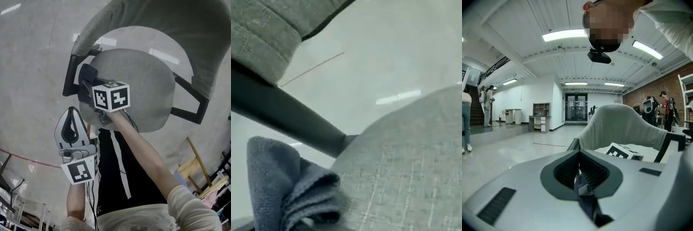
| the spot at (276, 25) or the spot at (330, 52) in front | the spot at (276, 25) |
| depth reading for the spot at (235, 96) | 0.081 m |
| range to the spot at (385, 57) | 1.077 m |
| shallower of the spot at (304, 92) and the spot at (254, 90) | the spot at (254, 90) |
